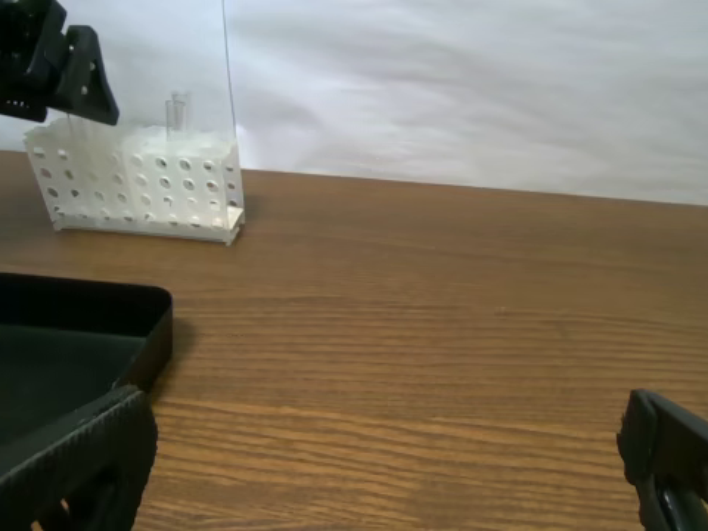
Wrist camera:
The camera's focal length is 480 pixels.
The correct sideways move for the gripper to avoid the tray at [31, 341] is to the right.
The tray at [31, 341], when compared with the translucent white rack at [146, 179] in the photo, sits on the left.
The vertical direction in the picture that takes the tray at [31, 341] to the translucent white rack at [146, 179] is up.
